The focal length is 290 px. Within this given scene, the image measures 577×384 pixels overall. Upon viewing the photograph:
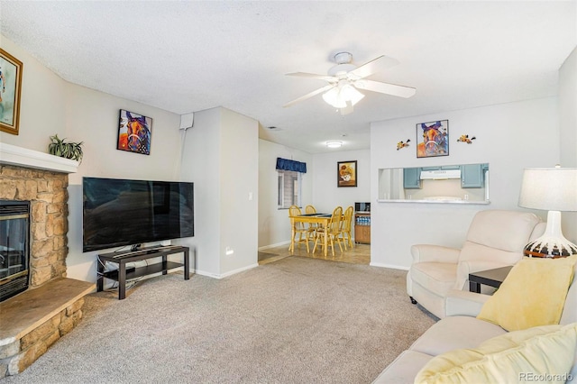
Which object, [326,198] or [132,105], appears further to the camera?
[326,198]

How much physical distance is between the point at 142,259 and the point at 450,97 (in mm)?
4044

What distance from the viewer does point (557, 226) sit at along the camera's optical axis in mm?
2027

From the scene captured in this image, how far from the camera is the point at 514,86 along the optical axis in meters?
3.12

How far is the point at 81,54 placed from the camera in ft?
8.09

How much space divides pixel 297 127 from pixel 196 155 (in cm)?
180

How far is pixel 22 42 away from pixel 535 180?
3.94 meters

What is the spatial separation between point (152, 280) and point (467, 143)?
449cm

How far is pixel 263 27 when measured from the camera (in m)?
2.04

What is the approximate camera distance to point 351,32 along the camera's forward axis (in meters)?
2.10

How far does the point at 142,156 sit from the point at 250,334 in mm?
2779

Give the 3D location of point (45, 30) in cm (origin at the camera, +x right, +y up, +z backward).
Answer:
(-178, 119, -210)

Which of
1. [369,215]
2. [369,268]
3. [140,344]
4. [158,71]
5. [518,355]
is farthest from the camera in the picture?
[369,215]

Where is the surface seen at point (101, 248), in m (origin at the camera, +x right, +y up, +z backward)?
(-1.97, -0.59, -3.02)

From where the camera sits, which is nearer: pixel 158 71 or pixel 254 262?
pixel 158 71

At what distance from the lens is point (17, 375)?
172 centimetres

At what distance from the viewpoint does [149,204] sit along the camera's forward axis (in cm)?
348

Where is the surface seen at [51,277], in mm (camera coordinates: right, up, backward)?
(-2215, -797, -2686)

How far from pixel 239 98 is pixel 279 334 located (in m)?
2.65

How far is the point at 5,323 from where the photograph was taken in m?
1.78

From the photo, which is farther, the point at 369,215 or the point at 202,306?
the point at 369,215

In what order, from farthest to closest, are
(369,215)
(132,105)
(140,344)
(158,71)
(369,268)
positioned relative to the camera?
(369,215) → (369,268) → (132,105) → (158,71) → (140,344)

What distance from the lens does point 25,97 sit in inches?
97.0
